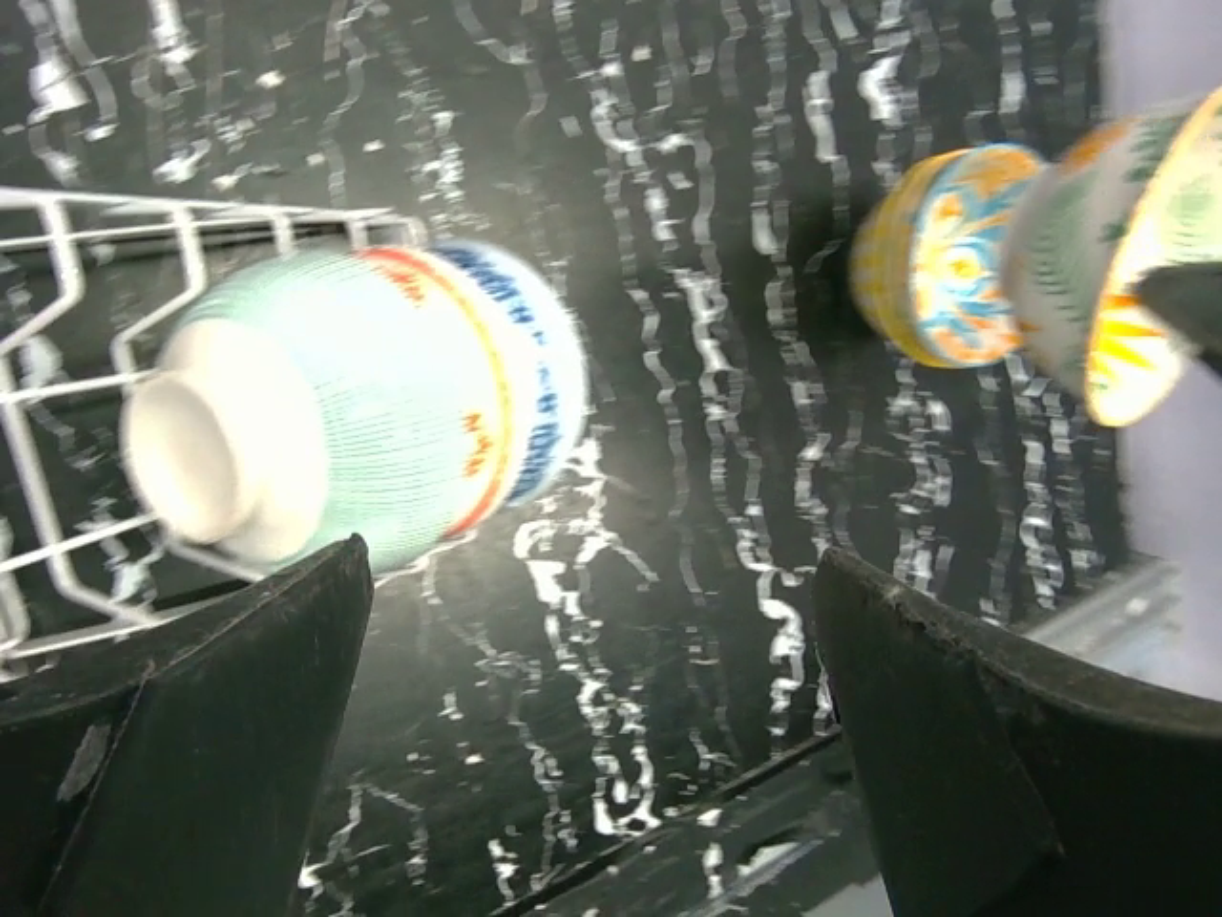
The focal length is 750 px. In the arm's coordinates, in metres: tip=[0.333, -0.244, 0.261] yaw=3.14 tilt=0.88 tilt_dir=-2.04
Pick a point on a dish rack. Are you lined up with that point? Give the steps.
Dish rack: at (62, 237)
Spot straight below the gripper: (447, 493)
Offset right in the picture ≈ -0.113 m
Offset up in the picture ≈ 0.091 m
Picture right, in the arm's axes = (cos(yaw), sin(yaw)) = (cos(3.14), sin(3.14)) = (-1.000, 0.002)
Picture up, in the arm's axes = (-sin(yaw), cos(yaw)) = (-0.002, -1.000)
Move = offset right × picture right + offset up × picture up = -0.113 × (-1.000, 0.002) + 0.091 × (-0.002, -1.000) = (0.113, -0.091) m
New position = tip + move = (0.333, -0.244) + (0.113, -0.091) = (0.446, -0.335) m
Distance to move = √(0.113² + (-0.091)²) = 0.145 m
Lined up (within 0.02 m)? 0.145 ≥ 0.02, so no
